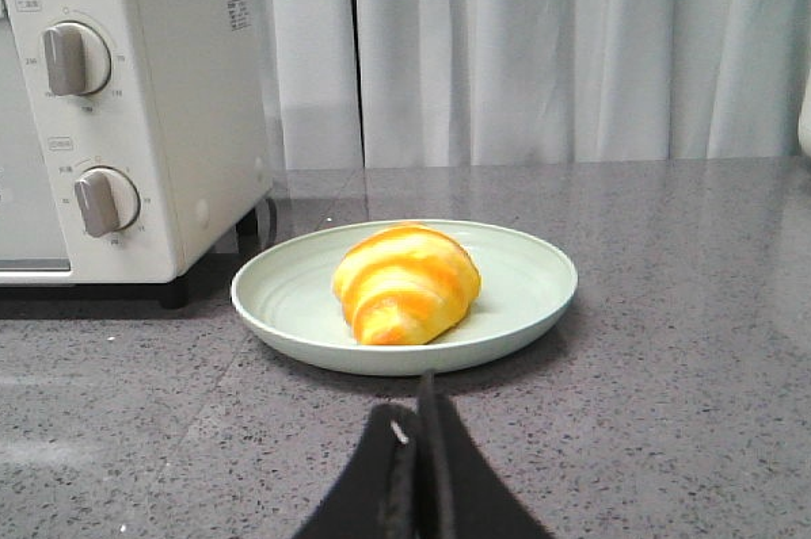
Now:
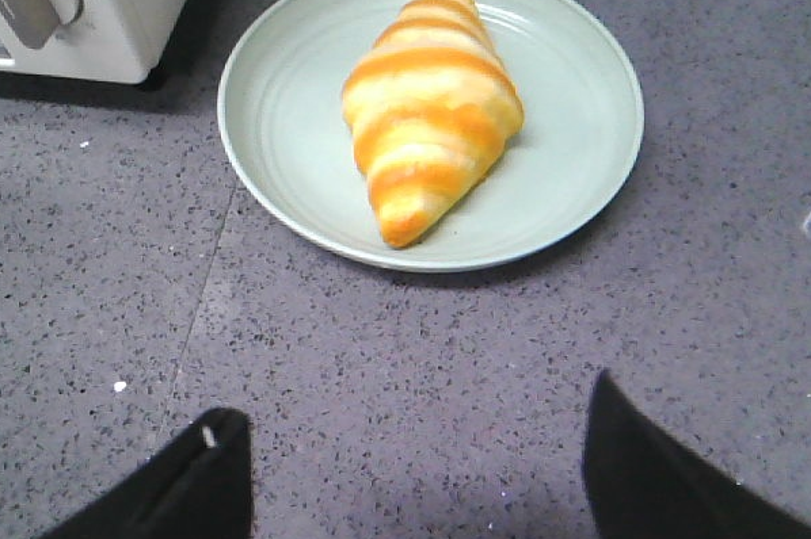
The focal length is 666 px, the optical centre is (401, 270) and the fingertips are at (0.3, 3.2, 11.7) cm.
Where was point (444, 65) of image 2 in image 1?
[411, 233]
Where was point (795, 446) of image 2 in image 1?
[787, 477]
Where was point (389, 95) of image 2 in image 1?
[370, 257]
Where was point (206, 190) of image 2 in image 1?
[213, 355]
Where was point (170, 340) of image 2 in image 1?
[162, 445]
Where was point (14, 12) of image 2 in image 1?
[89, 204]
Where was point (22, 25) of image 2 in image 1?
[92, 216]
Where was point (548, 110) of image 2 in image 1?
[504, 296]
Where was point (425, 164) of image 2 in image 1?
[401, 291]
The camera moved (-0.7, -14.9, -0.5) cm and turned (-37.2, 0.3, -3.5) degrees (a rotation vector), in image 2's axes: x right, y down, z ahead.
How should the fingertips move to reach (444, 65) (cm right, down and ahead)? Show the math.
Same point in image 1: (411, 233)
Lens distortion: small
Without the rotation = (411, 233) rotated by (37.2, -0.3, 3.5) degrees = (429, -295)
Parallax in y = -295 - 65 = -360 px
Pixels from centre = -295 - 270 = -565 px
Depth = (focal length * move down - pixels from centre * move ahead) / parallax = (666 * (-14.9) - (-565) * (-0.5)) / (-360) = (-9923.4 - 282.5) / (-360) = -10205.9 / (-360) = 28.3 cm
Right of the camera = (x - centre x) * depth / focal length = (444 - 401) * 28.3 / 666 = 1.8 cm
Down from the camera = (y - centre y) * depth / focal length = (65 - 270) * 28.3 / 666 = -8.7 cm
From the fingertips = (right, down, depth) - fingertips = (1.8, -8.7, 28.3) - (0.3, 3.2, 11.7) = (1.5, -11.9, 16.6) cm
Between the fingers? no
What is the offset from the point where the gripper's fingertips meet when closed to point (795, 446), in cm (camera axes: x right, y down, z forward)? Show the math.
Same point in image 1: (787, 477)
Lens distortion: small
Without the rotation = (787, 477) rotated by (37.2, -0.3, 3.5) degrees = (784, 53)
Parallax in y = 53 - 446 = -393 px
Pixels from centre = 53 - 270 = -217 px
Depth = (focal length * move down - pixels from centre * move ahead) / parallax = (666 * (-14.9) - (-217) * (-0.5)) / (-393) = (-9923.4 - 108.5) / (-393) = -10031.9 / (-393) = 25.5 cm
Right of the camera ≈ 14.9 cm
Down from the camera ≈ 6.6 cm
From the fingertips = (right, down, depth) - fingertips = (14.9, 6.6, 25.5) - (0.3, 3.2, 11.7) = (14.6, 3.4, 13.8) cm
Between the fingers? no
